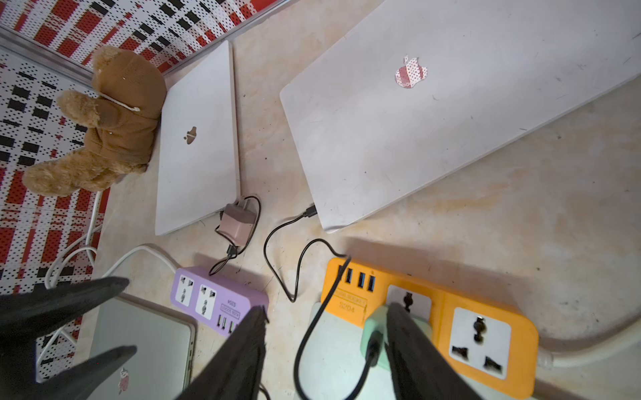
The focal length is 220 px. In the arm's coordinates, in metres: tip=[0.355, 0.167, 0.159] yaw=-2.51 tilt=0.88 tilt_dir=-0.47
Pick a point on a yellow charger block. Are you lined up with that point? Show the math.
Yellow charger block: at (359, 296)
Going straight down, the gripper lands at: (387, 298)
Gap right in the picture ≈ -0.026 m
Gap up in the picture ≈ 0.000 m
Picture right, in the arm's axes = (cos(yaw), sin(yaw)) = (cos(-2.51), sin(-2.51)) = (-0.807, -0.590)
Picture up, in the arm's axes = (-sin(yaw), cos(yaw)) = (0.590, -0.807)
Move = gap right × picture right + gap up × picture up = -0.026 × (-0.807, -0.590) + 0.000 × (0.590, -0.807) = (0.021, 0.015) m
Target = tip + move = (0.355, 0.167) + (0.021, 0.015) = (0.376, 0.182) m
Distance to move = √(0.021² + 0.015²) = 0.026 m
Lined up (within 0.02 m)? 0.026 ≥ 0.02, so no
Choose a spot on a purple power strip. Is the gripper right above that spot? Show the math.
Purple power strip: at (214, 299)
Going straight down, the gripper lands at: (387, 298)
Gap right in the picture ≈ -0.219 m
Gap up in the picture ≈ -0.013 m
Picture right, in the arm's axes = (cos(yaw), sin(yaw)) = (cos(-2.51), sin(-2.51)) = (-0.807, -0.590)
Picture up, in the arm's axes = (-sin(yaw), cos(yaw)) = (0.590, -0.807)
Move = gap right × picture right + gap up × picture up = -0.219 × (-0.807, -0.590) + (-0.013) × (0.590, -0.807) = (0.169, 0.140) m
Target = tip + move = (0.355, 0.167) + (0.169, 0.140) = (0.524, 0.307) m
Distance to move = √(0.169² + 0.140²) = 0.219 m
Lined up (within 0.02 m)? 0.219 ≥ 0.02, so no
